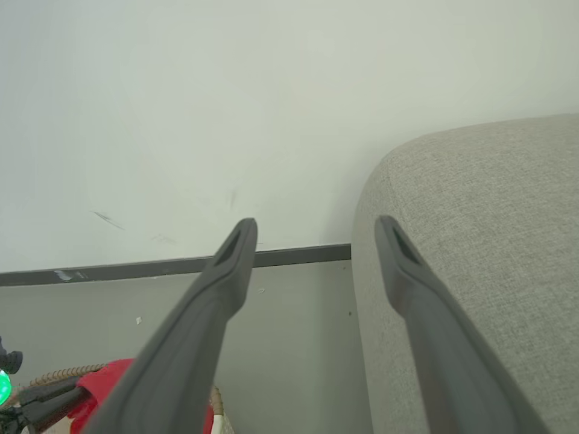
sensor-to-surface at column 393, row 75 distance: 370 mm
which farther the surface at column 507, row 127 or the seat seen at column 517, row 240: the surface at column 507, row 127
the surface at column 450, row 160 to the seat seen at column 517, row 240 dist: 101 mm
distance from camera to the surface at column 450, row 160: 251 mm
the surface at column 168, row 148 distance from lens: 467 mm
